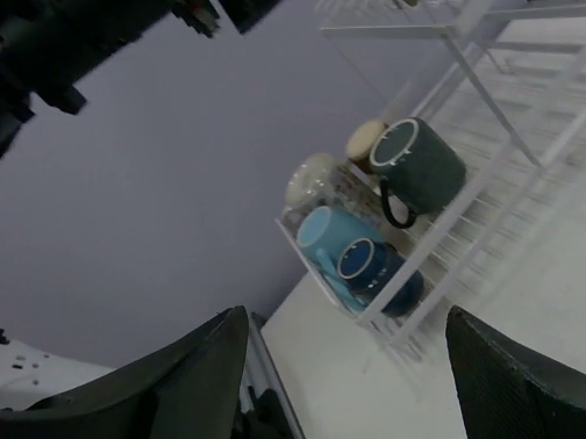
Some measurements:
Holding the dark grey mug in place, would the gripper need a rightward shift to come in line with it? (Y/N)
Y
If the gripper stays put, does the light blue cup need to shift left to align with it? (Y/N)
N
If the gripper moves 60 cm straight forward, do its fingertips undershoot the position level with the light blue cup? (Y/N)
N
